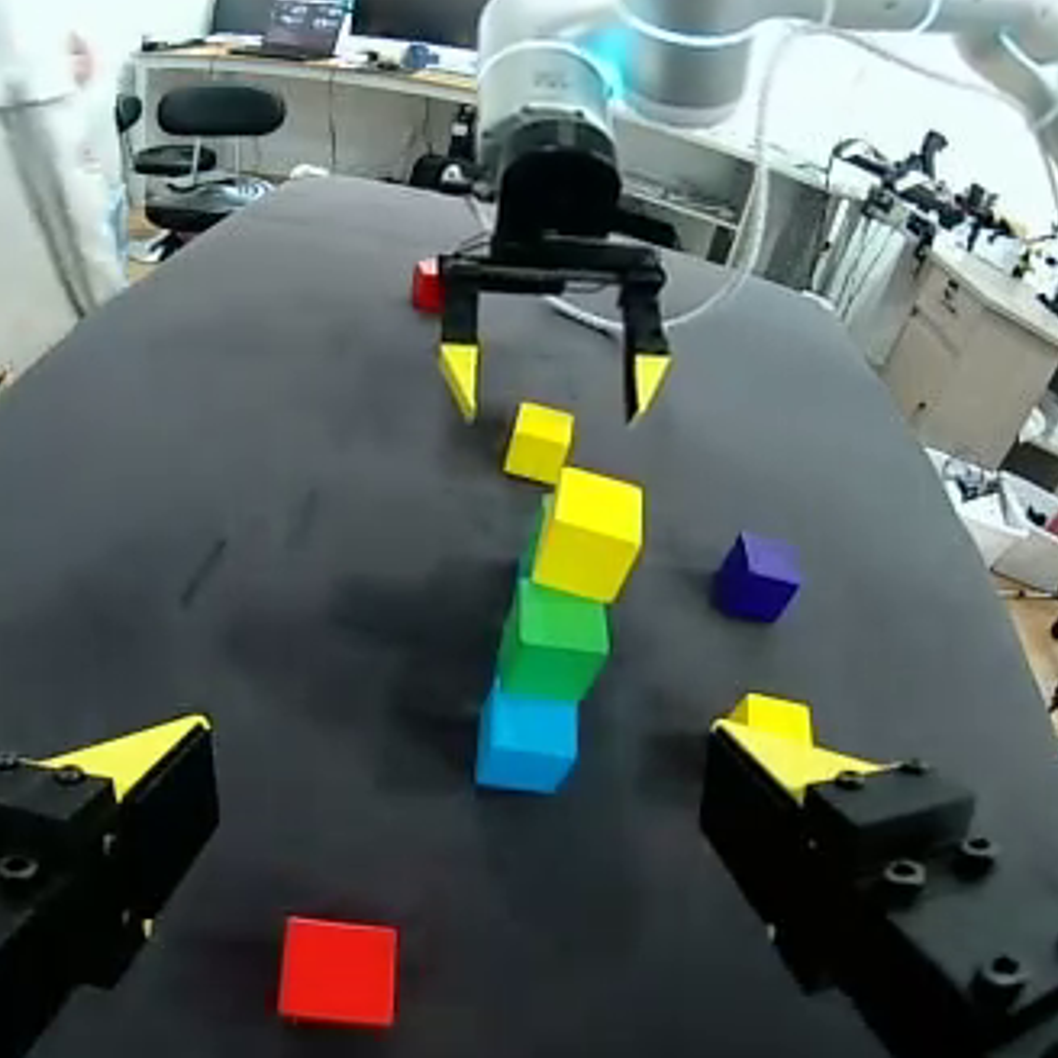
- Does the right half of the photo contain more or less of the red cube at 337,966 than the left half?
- less
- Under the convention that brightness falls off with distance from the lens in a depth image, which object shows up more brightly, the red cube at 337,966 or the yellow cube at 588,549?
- the red cube
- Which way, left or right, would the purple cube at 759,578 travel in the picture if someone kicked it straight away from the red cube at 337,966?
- right
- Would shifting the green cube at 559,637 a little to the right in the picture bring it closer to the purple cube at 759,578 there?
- yes
